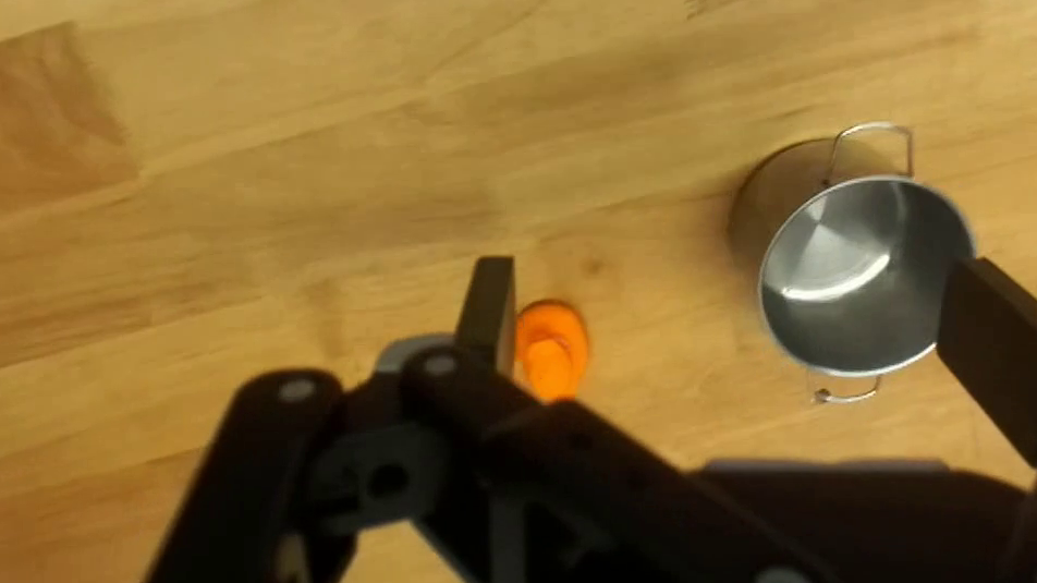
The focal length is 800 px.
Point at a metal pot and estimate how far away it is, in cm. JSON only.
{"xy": [849, 235], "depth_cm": 40.3}
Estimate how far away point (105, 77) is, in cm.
36.1
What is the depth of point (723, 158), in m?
0.387
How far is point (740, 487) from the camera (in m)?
0.090
